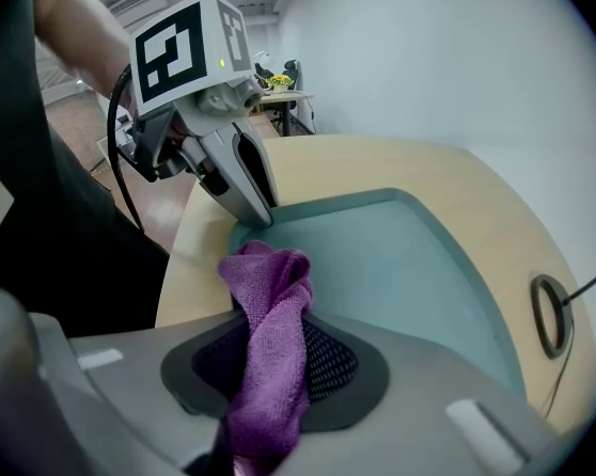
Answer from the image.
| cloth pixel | column 272, row 284 |
